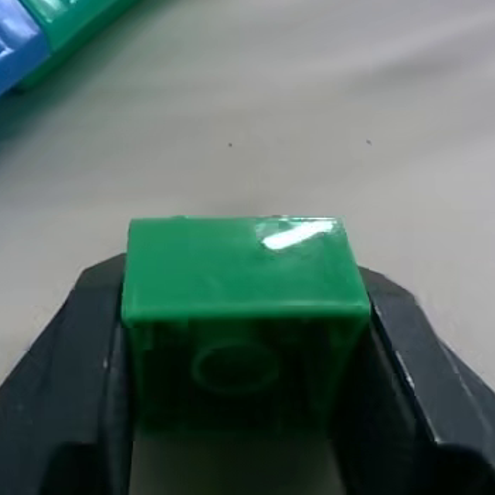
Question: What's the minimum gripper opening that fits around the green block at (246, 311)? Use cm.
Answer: The green block at (246, 311): about 3.1 cm.

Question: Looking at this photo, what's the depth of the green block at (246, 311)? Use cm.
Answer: Depth: 7.1 cm.

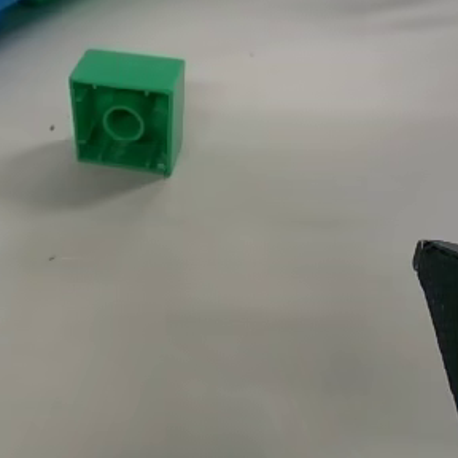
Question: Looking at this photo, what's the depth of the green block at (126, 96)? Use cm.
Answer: Depth: 18.6 cm.

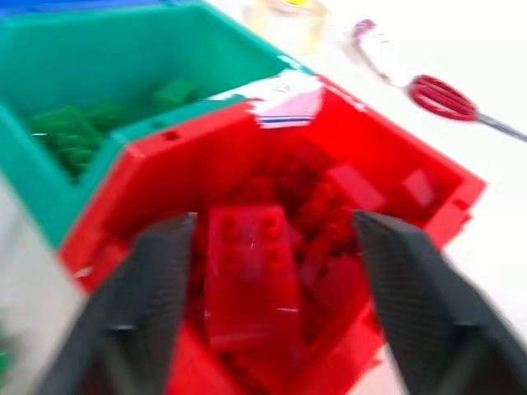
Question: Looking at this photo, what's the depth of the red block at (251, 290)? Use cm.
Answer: Depth: 12.0 cm.

